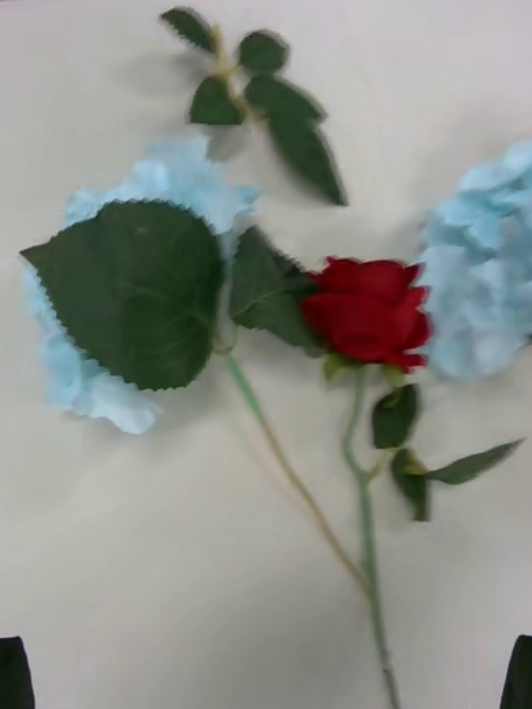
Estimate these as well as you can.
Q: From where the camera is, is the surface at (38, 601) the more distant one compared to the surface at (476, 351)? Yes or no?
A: No.
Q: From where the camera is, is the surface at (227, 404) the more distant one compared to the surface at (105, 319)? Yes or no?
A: Yes.
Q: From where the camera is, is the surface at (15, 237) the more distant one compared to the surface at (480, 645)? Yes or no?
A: No.
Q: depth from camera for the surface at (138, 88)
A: 34.2 centimeters.
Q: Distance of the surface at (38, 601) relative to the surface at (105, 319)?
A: 16.3 centimeters.
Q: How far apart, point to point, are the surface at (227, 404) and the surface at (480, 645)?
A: 25.4 centimeters.
